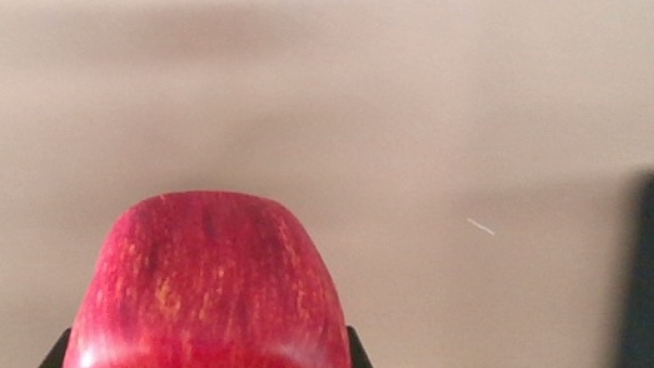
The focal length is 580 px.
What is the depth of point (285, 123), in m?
0.294
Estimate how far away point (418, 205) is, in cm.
31.2
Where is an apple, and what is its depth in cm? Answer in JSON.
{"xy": [208, 365], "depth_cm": 10.1}
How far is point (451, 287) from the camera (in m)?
0.329
